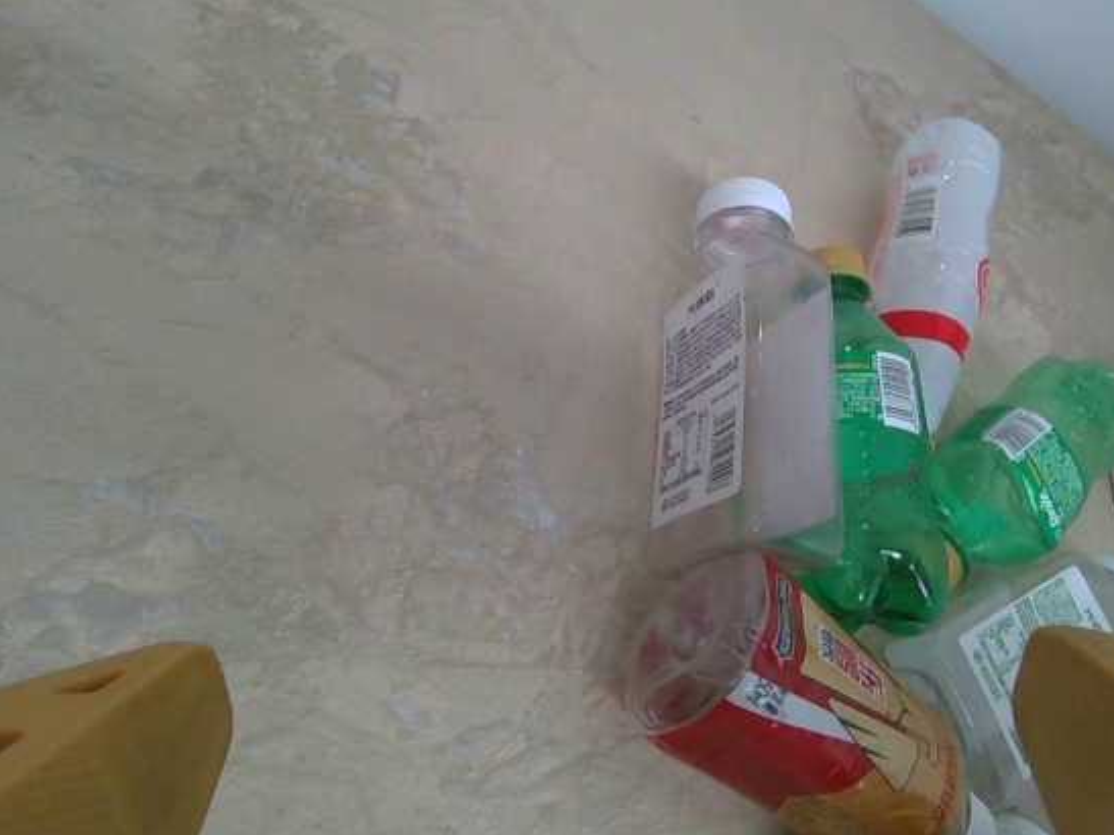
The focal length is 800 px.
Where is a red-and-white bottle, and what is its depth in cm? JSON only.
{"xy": [929, 267], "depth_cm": 37.3}
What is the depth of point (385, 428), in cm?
25.8
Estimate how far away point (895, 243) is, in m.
0.389
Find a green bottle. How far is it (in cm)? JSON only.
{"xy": [1011, 477], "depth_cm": 33.2}
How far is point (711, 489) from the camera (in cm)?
25.7
